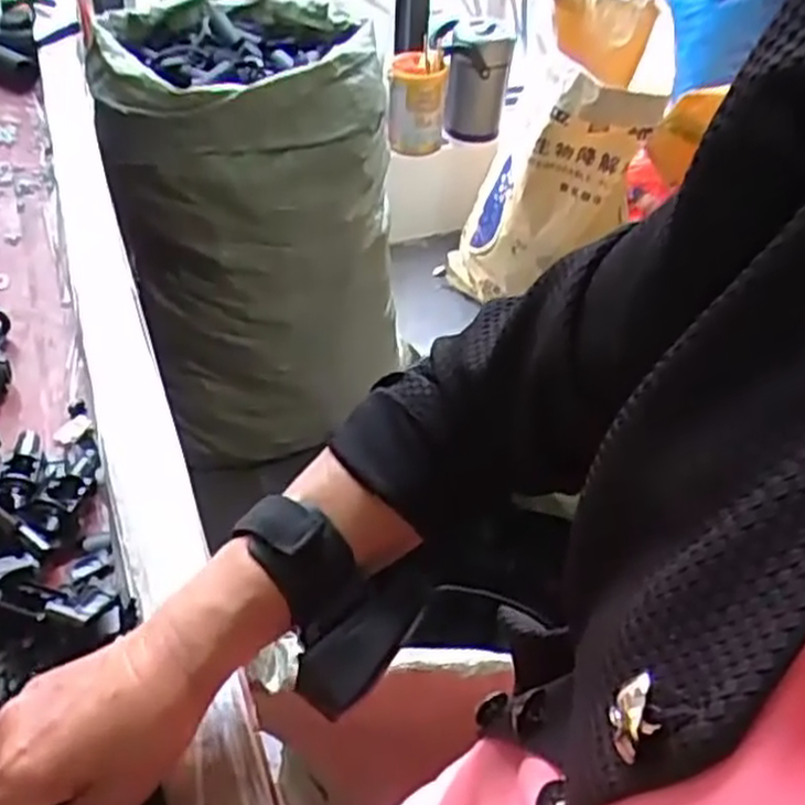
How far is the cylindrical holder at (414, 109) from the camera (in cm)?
175.4
